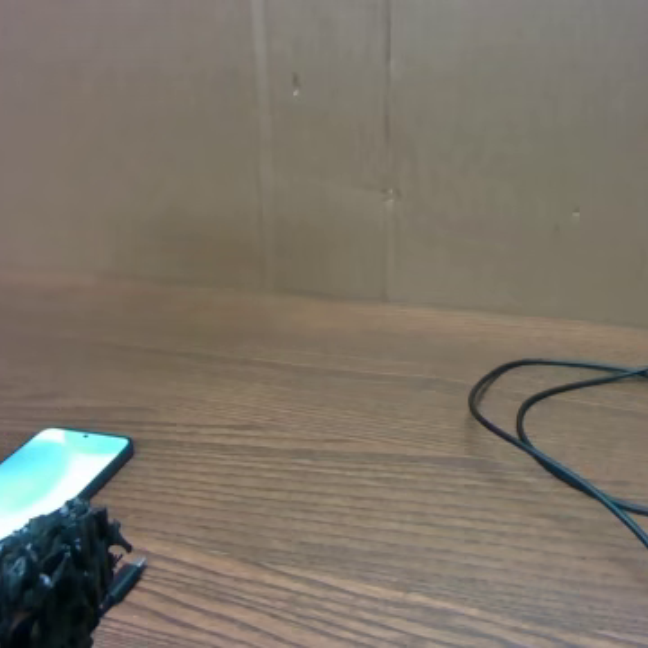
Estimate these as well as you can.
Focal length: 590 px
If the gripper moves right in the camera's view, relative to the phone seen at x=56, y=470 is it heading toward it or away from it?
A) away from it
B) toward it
A) away from it
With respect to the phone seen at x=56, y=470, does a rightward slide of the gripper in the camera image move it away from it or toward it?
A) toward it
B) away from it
B) away from it
